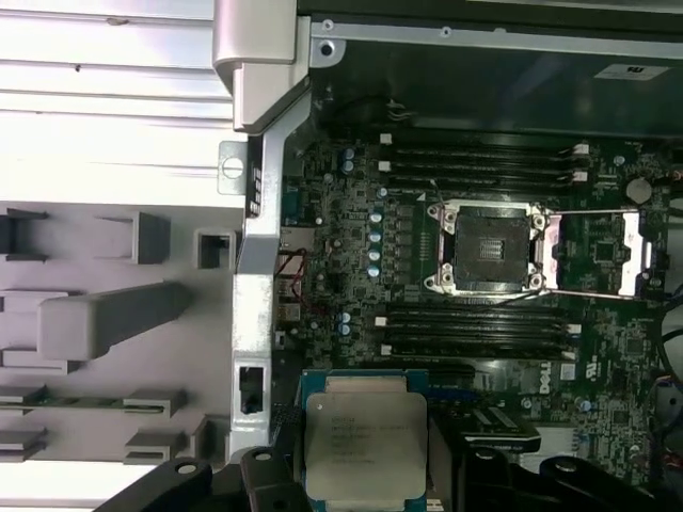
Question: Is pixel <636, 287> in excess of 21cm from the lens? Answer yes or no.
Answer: yes

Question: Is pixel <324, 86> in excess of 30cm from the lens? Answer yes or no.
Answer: no

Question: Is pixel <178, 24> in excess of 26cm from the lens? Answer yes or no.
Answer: yes

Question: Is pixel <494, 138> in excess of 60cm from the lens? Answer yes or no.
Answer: no

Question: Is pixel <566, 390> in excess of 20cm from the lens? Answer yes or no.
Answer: yes

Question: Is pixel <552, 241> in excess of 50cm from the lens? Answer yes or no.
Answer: no

